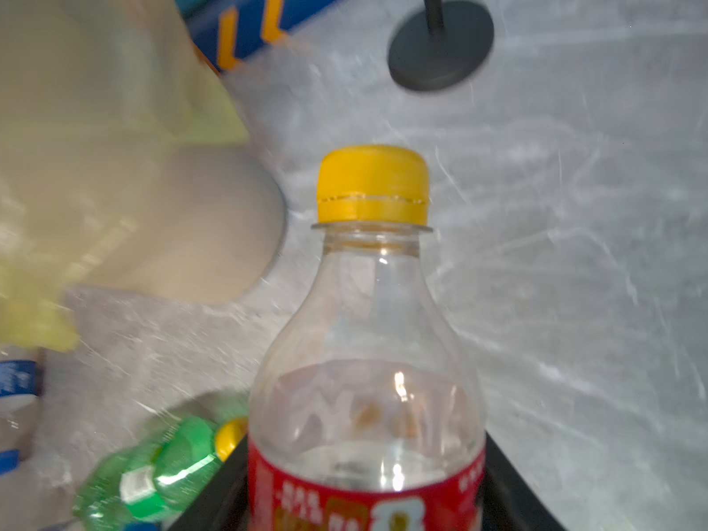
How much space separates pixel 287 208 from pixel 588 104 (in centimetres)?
30.4

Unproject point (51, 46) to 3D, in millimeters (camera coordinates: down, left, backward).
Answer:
(-87, 128, -130)

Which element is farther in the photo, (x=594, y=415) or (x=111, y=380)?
(x=111, y=380)

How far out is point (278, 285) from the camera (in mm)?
316

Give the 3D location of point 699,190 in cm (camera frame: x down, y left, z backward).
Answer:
(-5.0, -24.9, -20.1)

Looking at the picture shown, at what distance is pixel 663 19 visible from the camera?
0.243m

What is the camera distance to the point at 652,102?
0.750 ft

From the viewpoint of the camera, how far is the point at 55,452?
1.203ft

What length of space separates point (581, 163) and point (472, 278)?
12.7 centimetres

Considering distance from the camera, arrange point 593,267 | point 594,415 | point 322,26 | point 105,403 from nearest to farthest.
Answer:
1. point 594,415
2. point 593,267
3. point 105,403
4. point 322,26

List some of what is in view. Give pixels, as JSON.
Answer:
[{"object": "clear red-label bottle", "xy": [366, 367]}]

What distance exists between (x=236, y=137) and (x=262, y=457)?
247 mm

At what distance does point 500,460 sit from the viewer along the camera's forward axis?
0.231 feet

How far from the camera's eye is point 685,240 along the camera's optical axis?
0.197 metres

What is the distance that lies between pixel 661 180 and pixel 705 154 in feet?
0.108

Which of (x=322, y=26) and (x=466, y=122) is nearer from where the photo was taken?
(x=466, y=122)

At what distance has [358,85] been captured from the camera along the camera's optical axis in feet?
1.167

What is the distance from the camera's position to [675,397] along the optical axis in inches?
7.04
